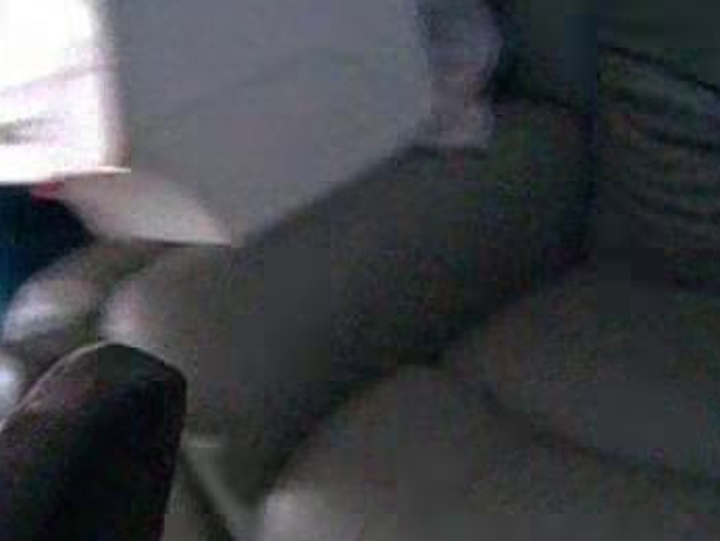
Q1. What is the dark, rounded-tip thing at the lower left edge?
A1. It looks like a finger of the gripper.

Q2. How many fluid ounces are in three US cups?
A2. 24 US fluid ounces

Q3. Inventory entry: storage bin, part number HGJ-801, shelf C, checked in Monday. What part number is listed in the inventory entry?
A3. The part number listed is HGJ-801.

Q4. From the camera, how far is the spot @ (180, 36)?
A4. Roughly 72.6 centimeters.

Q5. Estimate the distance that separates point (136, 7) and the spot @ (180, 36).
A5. Roughly 4.2 centimeters.

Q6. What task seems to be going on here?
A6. The exact task is unclear, but it may involve handling the pale, flat-sided item near soft-looking grey-brown surfaces.

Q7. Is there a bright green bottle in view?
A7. No, there isn't one.

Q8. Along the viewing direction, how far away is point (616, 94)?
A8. Roughly 89.0 centimeters.

